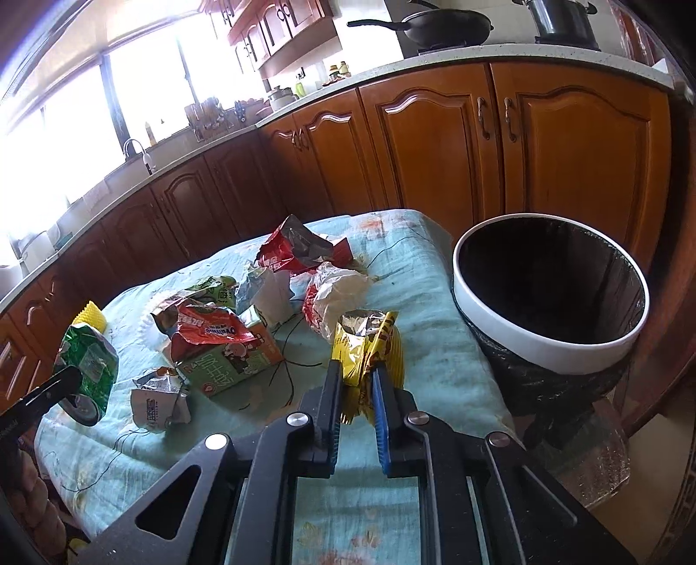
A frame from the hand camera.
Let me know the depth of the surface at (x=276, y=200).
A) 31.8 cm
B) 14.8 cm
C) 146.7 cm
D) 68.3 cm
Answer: C) 146.7 cm
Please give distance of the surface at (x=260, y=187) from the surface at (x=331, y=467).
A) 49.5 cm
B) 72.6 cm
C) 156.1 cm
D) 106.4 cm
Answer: C) 156.1 cm
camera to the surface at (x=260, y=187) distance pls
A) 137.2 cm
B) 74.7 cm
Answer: A) 137.2 cm
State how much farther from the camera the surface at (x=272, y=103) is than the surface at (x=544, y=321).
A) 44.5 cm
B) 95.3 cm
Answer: B) 95.3 cm
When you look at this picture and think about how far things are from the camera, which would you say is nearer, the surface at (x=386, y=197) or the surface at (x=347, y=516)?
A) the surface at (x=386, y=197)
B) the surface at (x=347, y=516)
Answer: B) the surface at (x=347, y=516)
